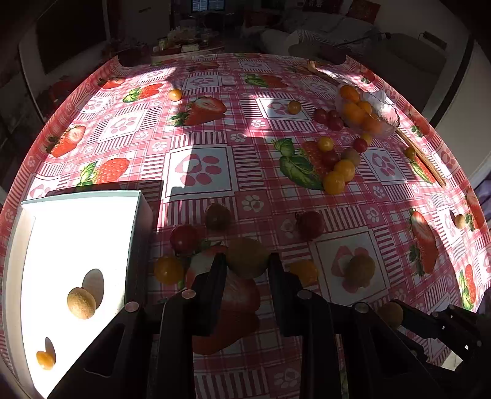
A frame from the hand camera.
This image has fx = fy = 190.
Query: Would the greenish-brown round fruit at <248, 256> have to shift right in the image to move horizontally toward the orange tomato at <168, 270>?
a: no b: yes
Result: a
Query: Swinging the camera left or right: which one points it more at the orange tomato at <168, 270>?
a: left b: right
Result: a
